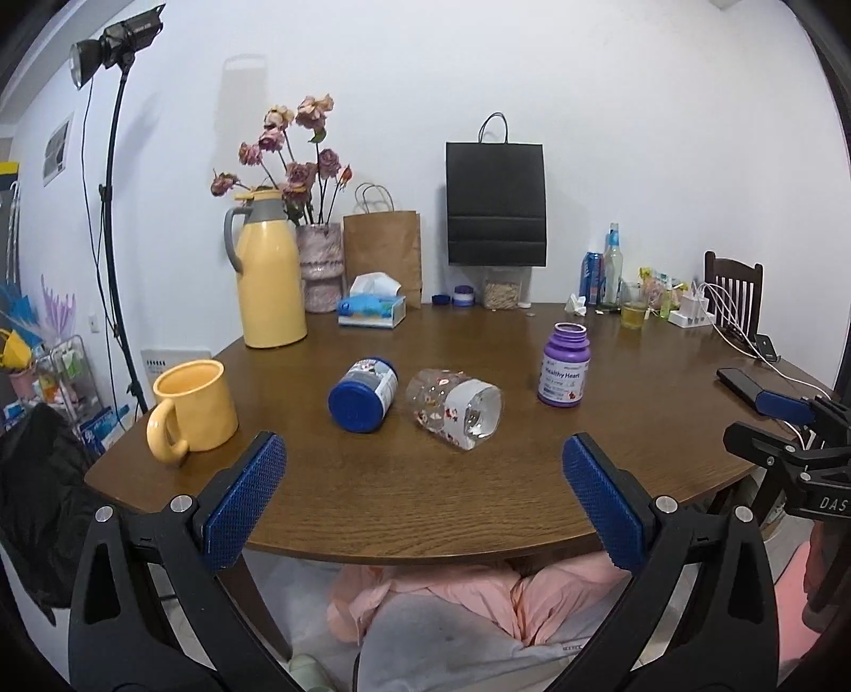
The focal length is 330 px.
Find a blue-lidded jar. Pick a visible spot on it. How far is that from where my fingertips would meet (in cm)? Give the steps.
Where the fingertips would meet: at (421, 424), depth ≈ 13.1 cm
Blue-lidded jar: at (361, 397), depth ≈ 32.9 cm
Forward = object depth - fingertip depth = 32.9 - 13.1 = 19.8 cm
Right of the fingertips ≈ -6.2 cm
Down from the fingertips ≈ 2.6 cm
Distance = sqrt(forward^2 + right^2 + down^2) = sqrt(19.8^2 + (-6.2)^2 + 2.6^2) = 20.9 cm
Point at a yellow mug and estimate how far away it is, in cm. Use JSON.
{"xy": [193, 417], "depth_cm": 27.7}
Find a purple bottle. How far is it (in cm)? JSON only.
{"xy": [559, 385], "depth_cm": 37.8}
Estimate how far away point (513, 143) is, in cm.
69.1
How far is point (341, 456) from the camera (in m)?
0.308
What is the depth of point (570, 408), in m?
0.384
